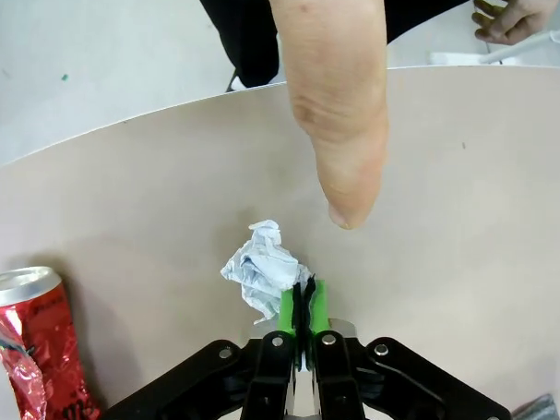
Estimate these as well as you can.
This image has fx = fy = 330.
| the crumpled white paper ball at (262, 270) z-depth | 145 mm |
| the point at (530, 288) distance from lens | 183 mm |
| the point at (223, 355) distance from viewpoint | 97 mm |
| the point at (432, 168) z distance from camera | 164 mm |
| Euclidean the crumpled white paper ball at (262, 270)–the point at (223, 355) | 53 mm |
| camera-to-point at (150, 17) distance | 938 mm |
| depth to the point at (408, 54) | 995 mm |
